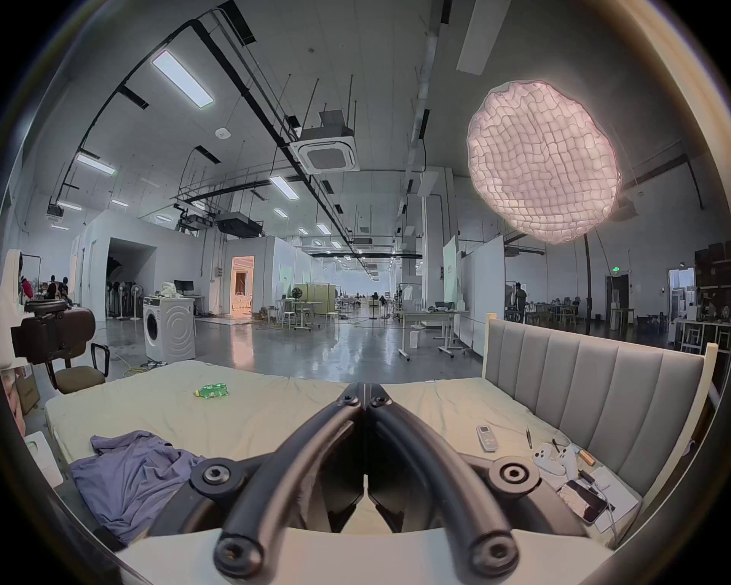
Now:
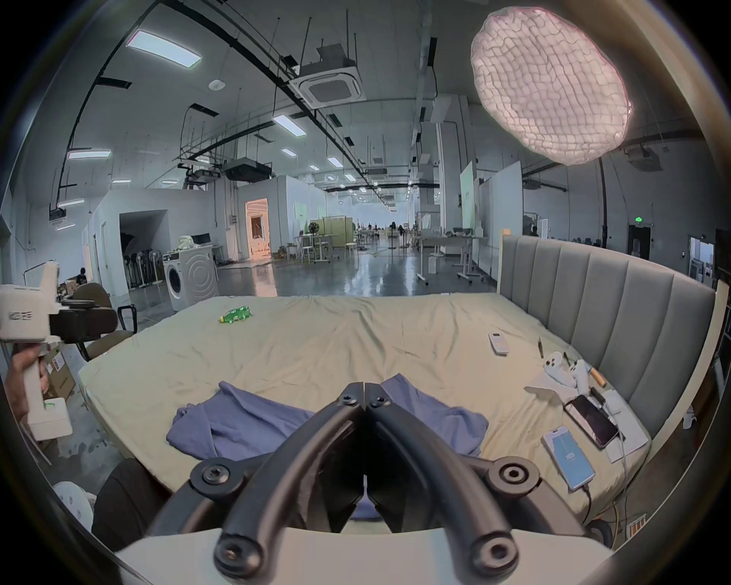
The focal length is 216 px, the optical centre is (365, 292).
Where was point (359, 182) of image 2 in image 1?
[345, 250]
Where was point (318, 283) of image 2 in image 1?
[296, 350]
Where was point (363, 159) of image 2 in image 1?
[350, 227]
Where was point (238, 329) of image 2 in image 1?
[214, 409]
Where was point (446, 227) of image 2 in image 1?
[427, 299]
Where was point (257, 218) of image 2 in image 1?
[242, 274]
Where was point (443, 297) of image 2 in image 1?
[428, 385]
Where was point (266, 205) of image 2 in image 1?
[252, 262]
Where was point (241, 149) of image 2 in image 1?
[236, 203]
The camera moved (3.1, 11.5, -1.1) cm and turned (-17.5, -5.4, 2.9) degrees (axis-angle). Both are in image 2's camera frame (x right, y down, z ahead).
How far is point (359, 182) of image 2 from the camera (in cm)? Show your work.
Match in image 1: (345, 250)
Lens distortion: too large to triangulate
Depth ≈ 715.7 cm
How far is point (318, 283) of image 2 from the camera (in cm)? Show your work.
Match in image 1: (296, 350)
Lens distortion: small
With the camera's turn undone = (296, 350) rotated by (17.5, 5.4, -2.9) degrees = (321, 285)
Disparity in x = 321 - 318 = 3 px, too small to triangulate
Depth ≈ 377.3 cm
